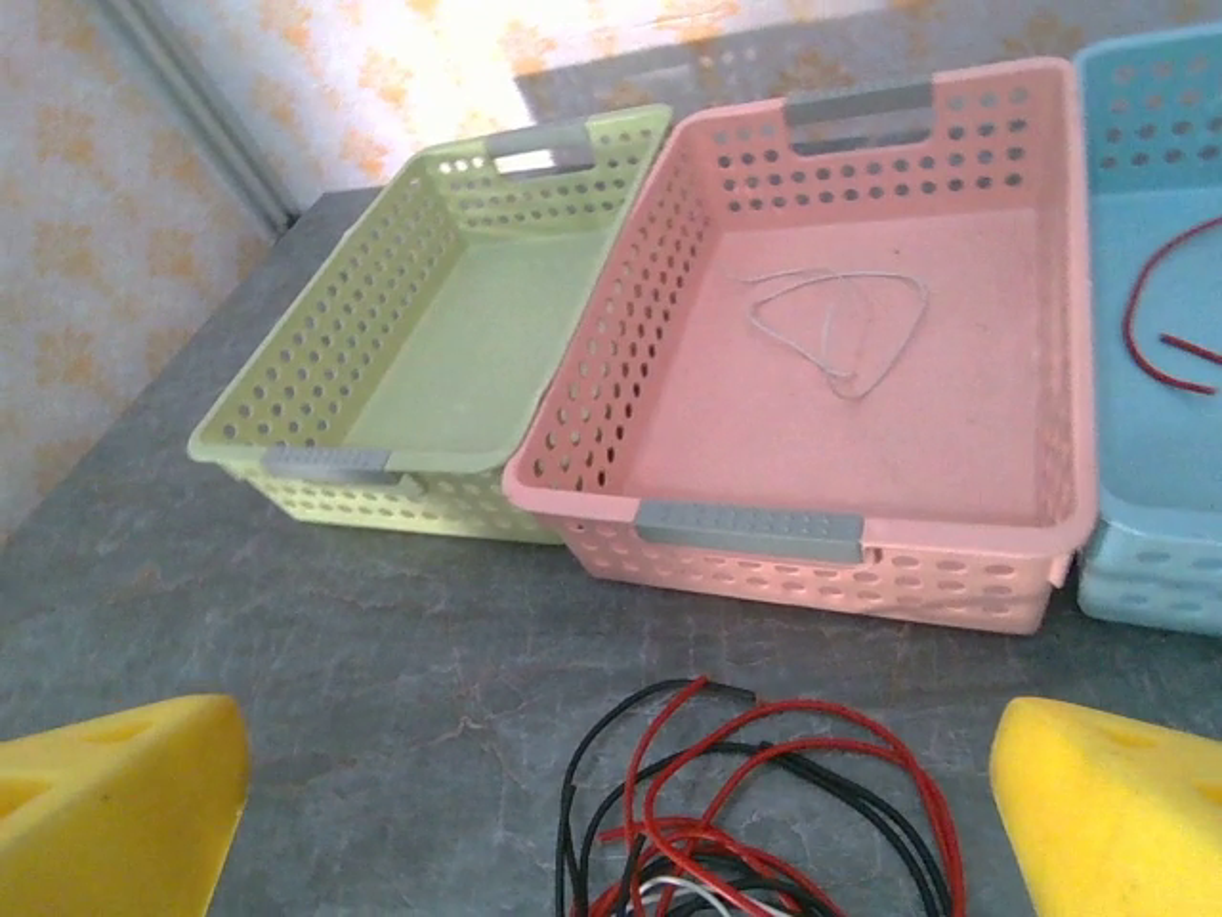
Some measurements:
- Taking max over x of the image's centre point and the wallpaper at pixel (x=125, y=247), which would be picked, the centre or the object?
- the centre
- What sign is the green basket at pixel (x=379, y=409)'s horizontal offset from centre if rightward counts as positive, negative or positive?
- negative
